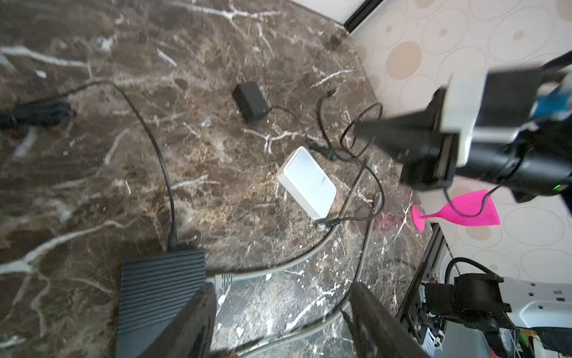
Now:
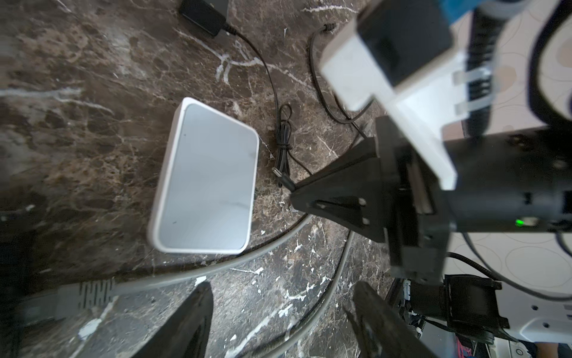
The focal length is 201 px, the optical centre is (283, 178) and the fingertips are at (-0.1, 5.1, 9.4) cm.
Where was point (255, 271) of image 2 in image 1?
[299, 273]
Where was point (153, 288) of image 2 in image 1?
[247, 279]
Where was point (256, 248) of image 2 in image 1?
[297, 257]
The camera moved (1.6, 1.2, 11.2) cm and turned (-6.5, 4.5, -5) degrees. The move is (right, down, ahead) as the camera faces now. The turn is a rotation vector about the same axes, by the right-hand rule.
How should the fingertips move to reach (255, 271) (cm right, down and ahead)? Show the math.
Same point in image 1: (299, 273)
Lens distortion: small, but non-square pixels can throw off triangulation
Estimated depth ≈ 19.2 cm
Right of the camera ≈ -2.6 cm
Down from the camera ≈ 8.3 cm
From the fingertips = (right, down, depth) - fingertips = (-2.6, 8.3, 19.2) - (-0.1, 5.1, 9.4) = (-2.5, 3.2, 9.8) cm
Would closing now pinch that exact spot? no
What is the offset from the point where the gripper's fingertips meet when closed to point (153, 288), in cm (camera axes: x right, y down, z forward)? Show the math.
Same point in image 1: (247, 279)
Lens distortion: small
Without the rotation = (247, 279) rotated by (6.5, -4.5, 5) degrees = (225, 249)
Parallax in x = 225 - 153 = 72 px
Pixels from centre = 225 - 283 = -58 px
Depth = (focal length · move right - pixels from centre · move ahead) / parallax = (201 · 1.6 - (-58) · 11.2) / 72 = (321.6 - (-649.6)) / 72 = 971.2 / 72 = 13.5 cm
Right of the camera ≈ -8.7 cm
Down from the camera ≈ 6.9 cm
From the fingertips = (right, down, depth) - fingertips = (-8.7, 6.9, 13.5) - (-0.1, 5.1, 9.4) = (-8.6, 1.8, 4.1) cm
Would closing now pinch that exact spot? no
